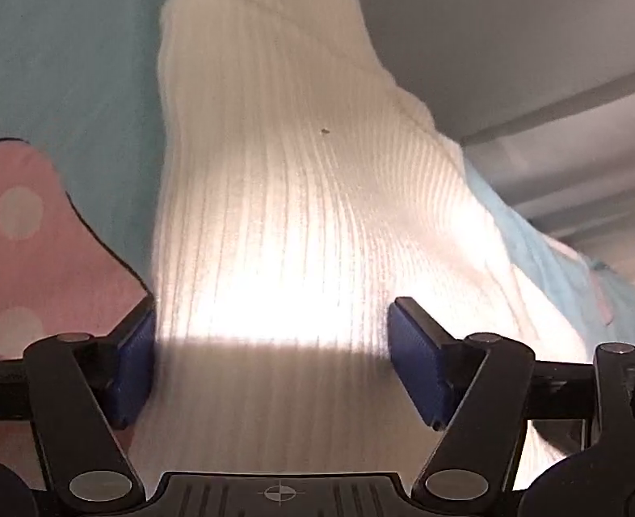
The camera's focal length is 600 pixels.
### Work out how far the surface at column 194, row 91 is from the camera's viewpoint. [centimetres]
Maybe 15.8 centimetres.

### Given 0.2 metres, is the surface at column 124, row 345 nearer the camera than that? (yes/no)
Yes.

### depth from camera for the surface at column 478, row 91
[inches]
Around 16.3 inches.

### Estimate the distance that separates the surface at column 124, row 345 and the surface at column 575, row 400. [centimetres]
About 8.0 centimetres.

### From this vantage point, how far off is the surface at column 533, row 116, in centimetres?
The camera is 45.4 centimetres from the surface at column 533, row 116.

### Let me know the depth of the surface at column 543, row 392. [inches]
Its depth is about 3.7 inches.

